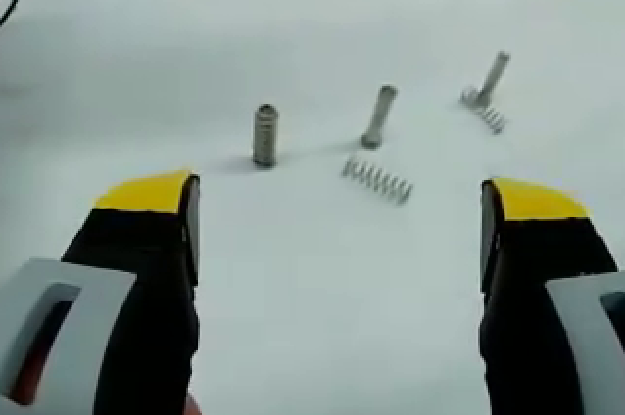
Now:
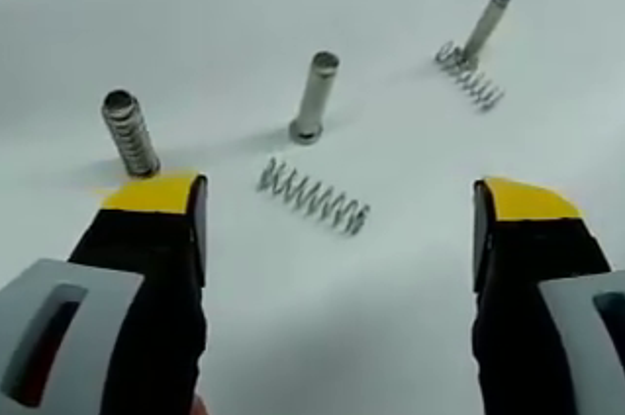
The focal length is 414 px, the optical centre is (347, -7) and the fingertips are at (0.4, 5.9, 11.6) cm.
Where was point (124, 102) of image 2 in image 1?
[269, 111]
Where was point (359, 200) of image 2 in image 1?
[407, 181]
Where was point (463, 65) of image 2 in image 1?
[479, 102]
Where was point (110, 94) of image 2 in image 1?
[260, 107]
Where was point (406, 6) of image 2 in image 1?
[441, 61]
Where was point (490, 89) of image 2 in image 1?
[498, 118]
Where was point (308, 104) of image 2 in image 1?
[375, 122]
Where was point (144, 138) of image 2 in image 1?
[274, 137]
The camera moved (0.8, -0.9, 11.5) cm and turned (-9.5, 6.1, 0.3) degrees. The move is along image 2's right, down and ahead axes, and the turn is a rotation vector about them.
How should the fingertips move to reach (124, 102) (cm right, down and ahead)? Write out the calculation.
Same point in image 1: (269, 111)
Lens distortion: too large to triangulate
Depth by eye ≈ 13.3 cm
Right of the camera ≈ -8.2 cm
Down from the camera ≈ 4.0 cm
Offset = (right, down, depth) - fingertips = (-8.2, 4.0, 13.3) - (0.4, 5.9, 11.6) = (-8.6, -1.9, 1.7) cm
Between the fingers? no
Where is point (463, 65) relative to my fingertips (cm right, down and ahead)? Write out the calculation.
Same point in image 1: (479, 102)
Lens distortion: too large to triangulate
Depth by eye ≈ 26.5 cm
Right of the camera ≈ 7.7 cm
Down from the camera ≈ 4.8 cm
Offset = (right, down, depth) - fingertips = (7.7, 4.8, 26.5) - (0.4, 5.9, 11.6) = (7.3, -1.1, 14.9) cm
Between the fingers? no
